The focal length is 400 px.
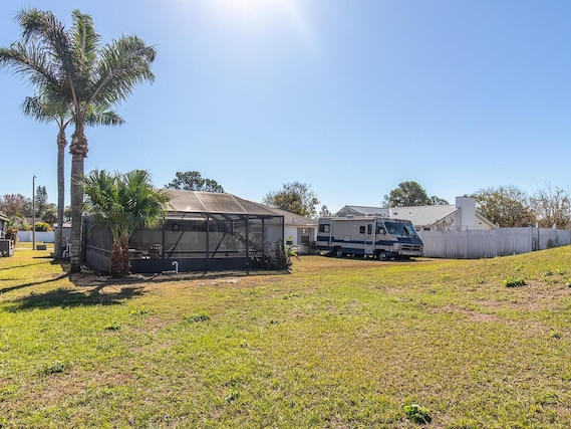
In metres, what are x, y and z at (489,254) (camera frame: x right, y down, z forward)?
(11.54, 2.28, 22.91)

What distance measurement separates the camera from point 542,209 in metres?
35.3

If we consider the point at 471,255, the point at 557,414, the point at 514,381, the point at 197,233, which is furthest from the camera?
the point at 471,255

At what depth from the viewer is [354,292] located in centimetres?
939

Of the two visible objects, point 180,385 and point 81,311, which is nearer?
point 180,385

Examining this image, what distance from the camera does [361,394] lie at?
3.86 meters

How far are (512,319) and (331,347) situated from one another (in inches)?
115

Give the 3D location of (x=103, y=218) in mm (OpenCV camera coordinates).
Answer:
(-5461, 124, 11769)

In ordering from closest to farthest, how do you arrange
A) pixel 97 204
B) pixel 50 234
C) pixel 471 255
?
pixel 97 204, pixel 471 255, pixel 50 234

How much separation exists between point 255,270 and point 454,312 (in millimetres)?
9314

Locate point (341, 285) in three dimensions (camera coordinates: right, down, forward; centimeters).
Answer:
(149, 190, 1065)

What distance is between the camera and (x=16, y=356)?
4.81 meters

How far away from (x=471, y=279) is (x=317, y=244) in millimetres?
17619

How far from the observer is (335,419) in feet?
11.3

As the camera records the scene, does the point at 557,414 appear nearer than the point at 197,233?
Yes

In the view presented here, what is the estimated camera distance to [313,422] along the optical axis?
3.38m

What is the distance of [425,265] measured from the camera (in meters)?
16.3

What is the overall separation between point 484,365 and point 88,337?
5.20m

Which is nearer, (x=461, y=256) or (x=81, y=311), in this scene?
(x=81, y=311)

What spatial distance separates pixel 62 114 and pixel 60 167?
4.02m

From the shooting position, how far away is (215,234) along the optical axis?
16.4 meters

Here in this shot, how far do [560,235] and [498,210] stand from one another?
15.7 meters

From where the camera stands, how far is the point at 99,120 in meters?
20.3
